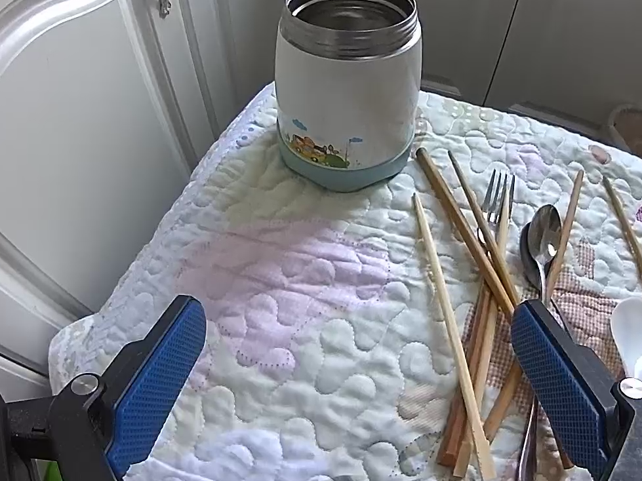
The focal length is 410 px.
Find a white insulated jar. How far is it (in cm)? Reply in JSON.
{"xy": [349, 34], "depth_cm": 20.6}
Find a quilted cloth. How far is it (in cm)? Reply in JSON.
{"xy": [291, 472], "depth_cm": 18.2}
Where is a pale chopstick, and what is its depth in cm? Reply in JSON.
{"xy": [481, 442], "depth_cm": 18.3}
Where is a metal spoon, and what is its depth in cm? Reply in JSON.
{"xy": [539, 244], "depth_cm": 26.1}
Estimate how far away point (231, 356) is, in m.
0.220
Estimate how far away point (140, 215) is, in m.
0.476
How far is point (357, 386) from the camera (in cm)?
21.5
